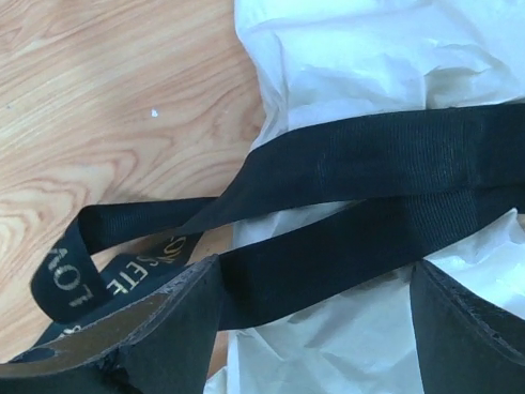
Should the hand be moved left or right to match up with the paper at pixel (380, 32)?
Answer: right
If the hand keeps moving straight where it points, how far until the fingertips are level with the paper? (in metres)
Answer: 0.054 m
